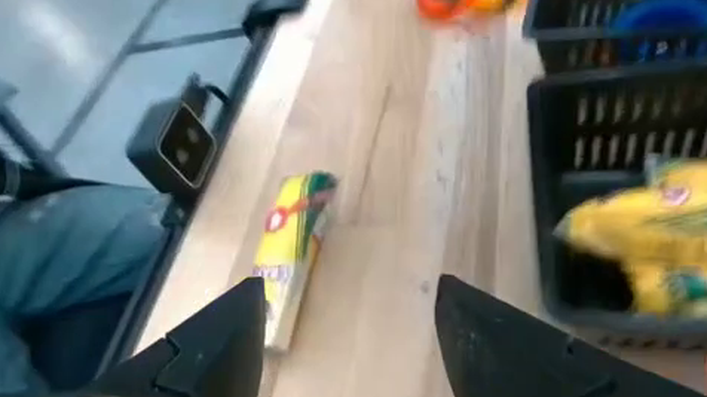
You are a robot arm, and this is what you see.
- From the jaws, how far left or right is the black basket @ (681, 109)? Use centimeters. Round it. Tell me briefly.
- From here, 15 centimetres right.
- How far does the yellow crayon pack @ (297, 216) sit from the gripper fingertips? Use centimeters. Round it. Tell me briefly.
- About 14 centimetres straight-line.
- Robot self-check: advance 5.2 centimetres in gripper direction; still short of the black basket @ (681, 109)?
- Yes
